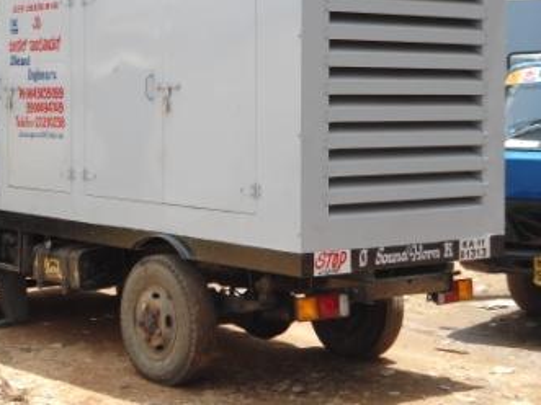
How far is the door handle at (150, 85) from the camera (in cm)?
787.3
